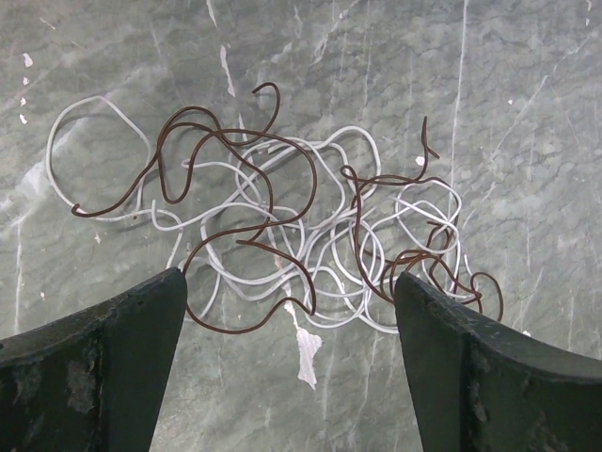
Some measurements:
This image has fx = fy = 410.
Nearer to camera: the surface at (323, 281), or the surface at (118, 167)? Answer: surface at (118, 167)
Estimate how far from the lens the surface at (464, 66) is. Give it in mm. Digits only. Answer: 298
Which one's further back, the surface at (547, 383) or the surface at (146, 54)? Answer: surface at (146, 54)
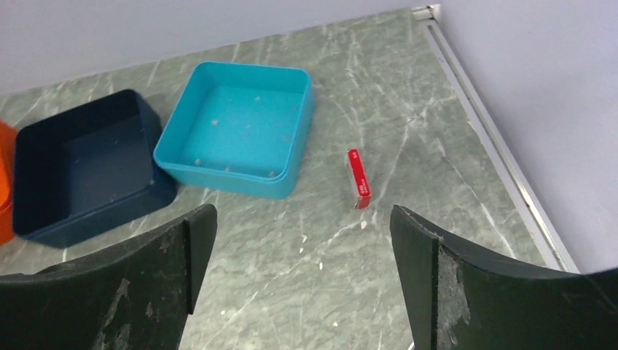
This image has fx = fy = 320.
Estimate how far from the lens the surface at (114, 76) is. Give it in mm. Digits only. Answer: 569
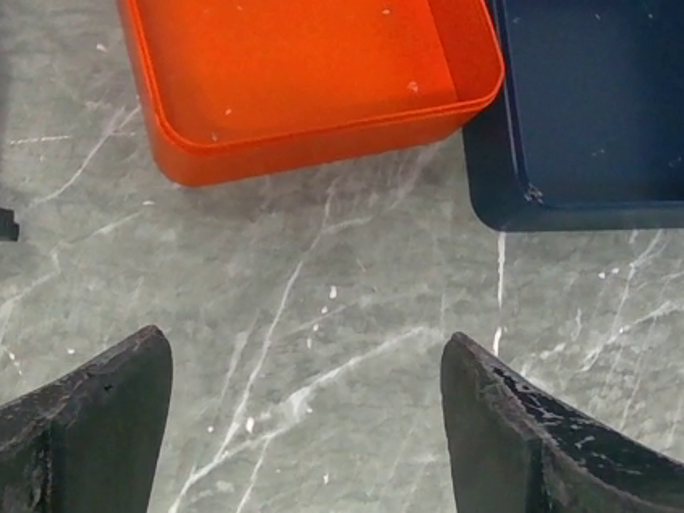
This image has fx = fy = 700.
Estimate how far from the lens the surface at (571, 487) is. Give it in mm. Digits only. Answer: 70
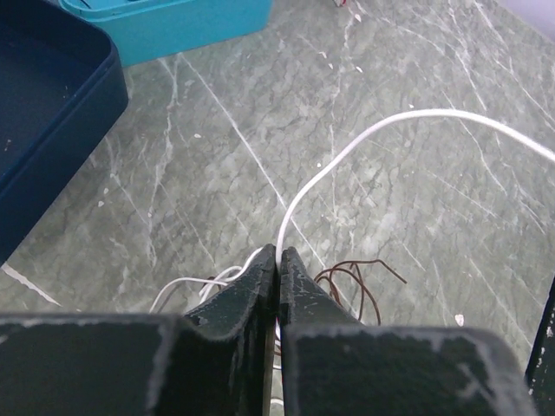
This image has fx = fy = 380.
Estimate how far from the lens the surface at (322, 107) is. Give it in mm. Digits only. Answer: 360
